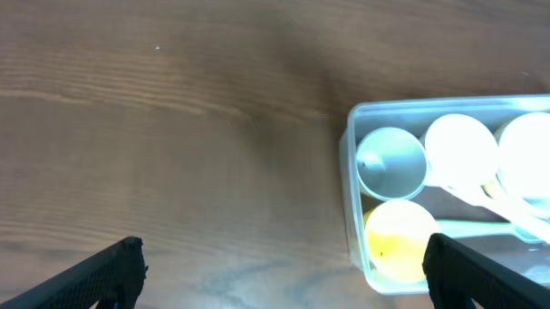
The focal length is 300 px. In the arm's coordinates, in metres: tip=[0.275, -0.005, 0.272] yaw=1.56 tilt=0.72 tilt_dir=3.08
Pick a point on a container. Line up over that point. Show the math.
Container: pixel (536, 260)
Spot straight below the gripper: (267, 232)
Gap right in the picture ~ 0.342 m
Gap up in the picture ~ -0.031 m
Picture right, in the arm's axes = (cos(yaw), sin(yaw)) = (cos(1.56), sin(1.56)) = (0.011, 1.000)
Picture up, in the arm's axes = (-sin(yaw), cos(yaw)) = (-1.000, 0.011)
Move = gap right * picture right + gap up * picture up = 0.342 * (0.011, 1.000) + (-0.031) * (-1.000, 0.011) = (0.035, 0.342) m
Target = tip + move = (0.275, -0.005) + (0.035, 0.342) = (0.310, 0.337) m
Distance to move = sqrt(0.035**2 + 0.342**2) = 0.344 m
Lined up before moving (within 0.02 m)? 0.344 >= 0.02, so no
